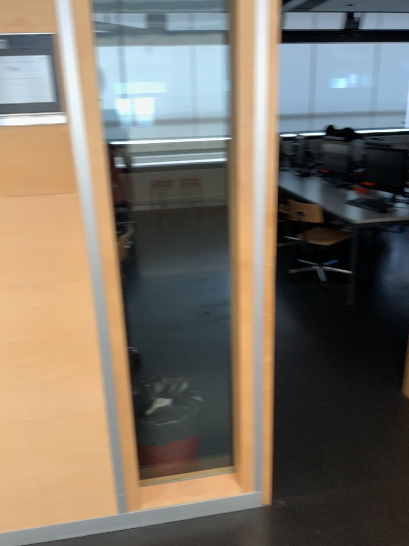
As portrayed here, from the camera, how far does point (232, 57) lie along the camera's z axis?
137 centimetres

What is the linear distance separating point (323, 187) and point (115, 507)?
11.3ft

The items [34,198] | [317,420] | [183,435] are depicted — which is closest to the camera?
[34,198]

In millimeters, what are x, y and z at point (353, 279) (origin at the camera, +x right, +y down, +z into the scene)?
(1371, 113, 4184)

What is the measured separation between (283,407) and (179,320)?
4.26 feet

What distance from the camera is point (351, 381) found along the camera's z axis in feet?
9.07

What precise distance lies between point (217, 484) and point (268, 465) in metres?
0.34

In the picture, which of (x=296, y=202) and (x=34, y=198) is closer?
(x=34, y=198)

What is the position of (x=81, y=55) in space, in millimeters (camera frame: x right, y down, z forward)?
(-343, -590, 1279)

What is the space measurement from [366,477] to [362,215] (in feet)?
7.81

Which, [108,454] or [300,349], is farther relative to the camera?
[300,349]

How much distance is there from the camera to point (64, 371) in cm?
159

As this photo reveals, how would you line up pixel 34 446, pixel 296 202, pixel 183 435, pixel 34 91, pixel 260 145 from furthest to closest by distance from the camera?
pixel 296 202 > pixel 183 435 > pixel 34 446 > pixel 260 145 > pixel 34 91

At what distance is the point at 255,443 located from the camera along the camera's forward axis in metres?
2.24

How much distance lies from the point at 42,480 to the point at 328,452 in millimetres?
1305

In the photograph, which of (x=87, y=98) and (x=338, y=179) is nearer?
(x=87, y=98)

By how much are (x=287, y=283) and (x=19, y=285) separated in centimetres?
311

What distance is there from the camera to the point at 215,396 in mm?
2621

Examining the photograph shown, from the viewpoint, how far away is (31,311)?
4.91 feet

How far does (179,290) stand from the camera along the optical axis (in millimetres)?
4156

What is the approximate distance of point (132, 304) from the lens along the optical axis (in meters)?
3.92

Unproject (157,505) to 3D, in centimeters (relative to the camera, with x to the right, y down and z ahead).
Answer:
(-19, 96, 185)

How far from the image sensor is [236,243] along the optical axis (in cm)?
159
